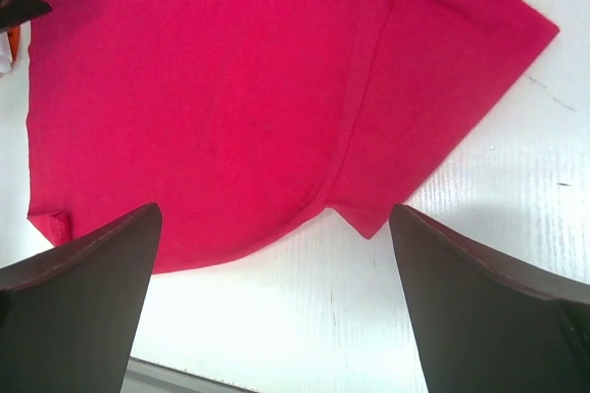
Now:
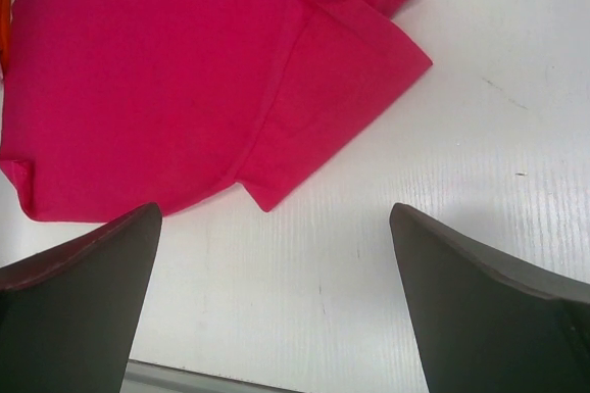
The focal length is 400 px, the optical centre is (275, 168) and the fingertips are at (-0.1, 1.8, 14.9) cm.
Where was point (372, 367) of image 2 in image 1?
[385, 386]
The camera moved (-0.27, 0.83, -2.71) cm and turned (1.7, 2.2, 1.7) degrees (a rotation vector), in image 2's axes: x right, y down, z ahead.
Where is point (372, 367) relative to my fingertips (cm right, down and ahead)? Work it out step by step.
Match in image 1: (385, 386)
Lens distortion: small
Without the rotation = (385, 386) rotated by (-1.7, -2.2, -1.7) degrees = (377, 396)
Shift in y = 396 - 367 = 29 px
Pixels from centre = 396 - 168 = 228 px
Depth = (focal length · move down - pixels from centre · move ahead) / shift = (400 · 0.83 - 228 · (-2.71)) / 29 = (332 - (-617.88)) / 29 = 949.88 / 29 = 32.8 cm
Right of the camera ≈ 8.0 cm
Down from the camera ≈ 16.5 cm
Offset = (right, down, depth) - fingertips = (8.0, 16.5, 32.8) - (-0.1, 1.8, 14.9) = (8.1, 14.7, 17.9) cm
Between the fingers? no
